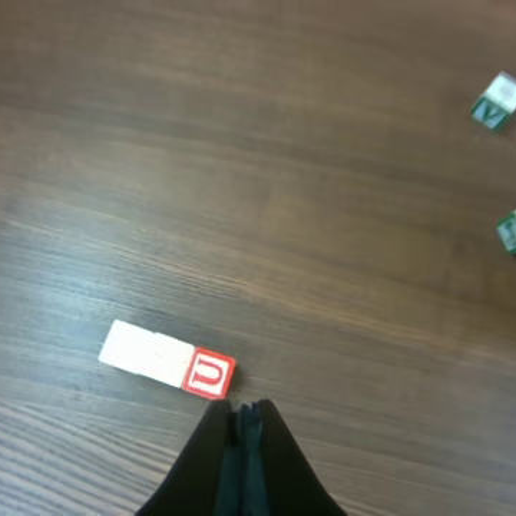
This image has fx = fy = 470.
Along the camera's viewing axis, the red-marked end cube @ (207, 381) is 12.6 inches out.
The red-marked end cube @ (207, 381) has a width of 1.2 inches.
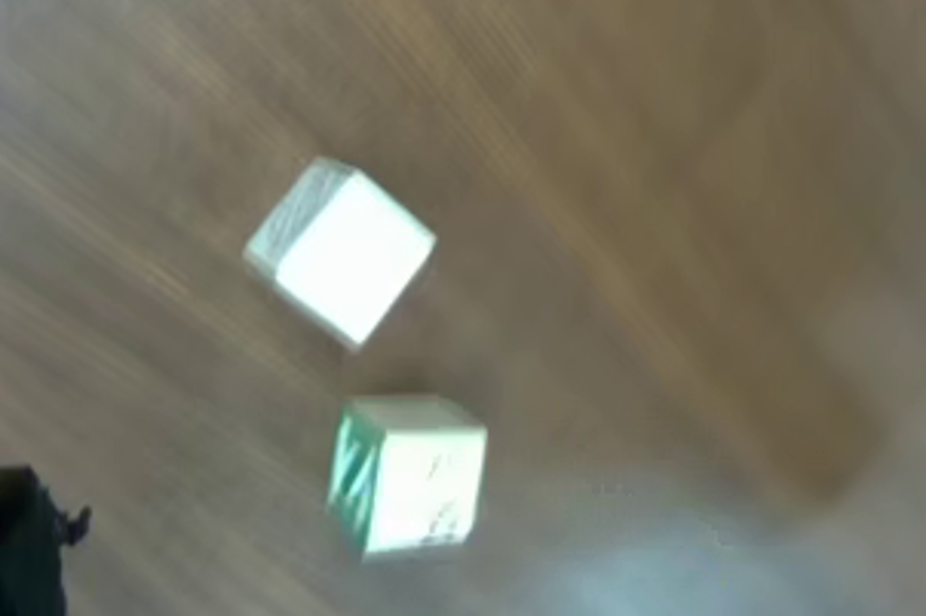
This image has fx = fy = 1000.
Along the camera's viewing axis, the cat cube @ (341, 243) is 9.3 inches out.
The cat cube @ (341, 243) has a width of 1.4 inches.
